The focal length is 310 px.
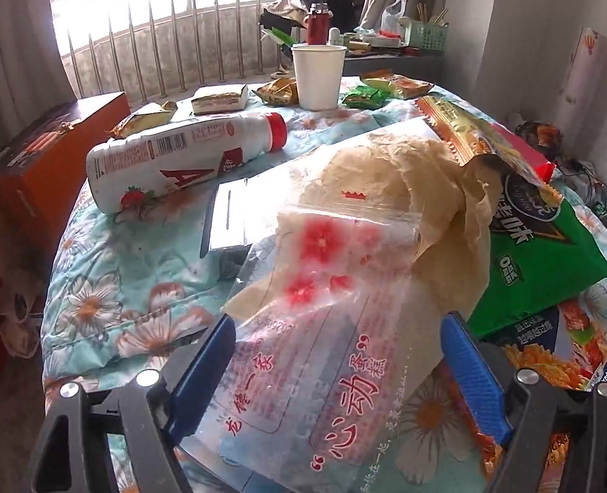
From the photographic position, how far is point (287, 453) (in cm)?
9.7

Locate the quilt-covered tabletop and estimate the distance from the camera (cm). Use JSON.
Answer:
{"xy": [129, 279], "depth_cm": 20.7}

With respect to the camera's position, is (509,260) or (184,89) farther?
(184,89)

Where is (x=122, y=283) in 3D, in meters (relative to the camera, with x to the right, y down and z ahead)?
(-0.140, 0.029, 0.205)

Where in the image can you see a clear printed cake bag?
(317, 359)

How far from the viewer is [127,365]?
0.169m

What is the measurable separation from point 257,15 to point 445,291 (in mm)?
2338

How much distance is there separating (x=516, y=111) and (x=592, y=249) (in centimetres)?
161.2

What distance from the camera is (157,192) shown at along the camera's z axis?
9.96 inches

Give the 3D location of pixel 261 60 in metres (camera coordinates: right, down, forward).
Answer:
(-0.360, -1.407, 2.003)

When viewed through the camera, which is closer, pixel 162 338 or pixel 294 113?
pixel 162 338

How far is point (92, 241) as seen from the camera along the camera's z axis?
232 millimetres

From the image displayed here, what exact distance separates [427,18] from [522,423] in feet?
4.908

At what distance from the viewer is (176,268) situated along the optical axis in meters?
0.211

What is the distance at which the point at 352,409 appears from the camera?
0.103 meters

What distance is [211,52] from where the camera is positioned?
1.810 meters

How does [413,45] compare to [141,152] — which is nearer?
[141,152]

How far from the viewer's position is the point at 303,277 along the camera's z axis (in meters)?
0.136

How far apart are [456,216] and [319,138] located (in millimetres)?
198
